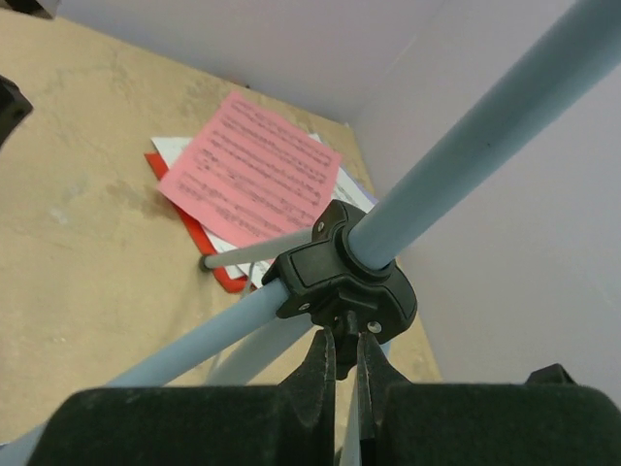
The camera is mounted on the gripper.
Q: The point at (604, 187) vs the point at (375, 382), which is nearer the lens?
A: point at (375, 382)
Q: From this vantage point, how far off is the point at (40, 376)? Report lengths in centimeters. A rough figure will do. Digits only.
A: 34
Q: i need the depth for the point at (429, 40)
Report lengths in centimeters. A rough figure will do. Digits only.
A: 69
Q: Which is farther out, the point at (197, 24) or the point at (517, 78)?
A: point at (197, 24)
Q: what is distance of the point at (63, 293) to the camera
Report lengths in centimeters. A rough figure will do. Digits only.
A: 38
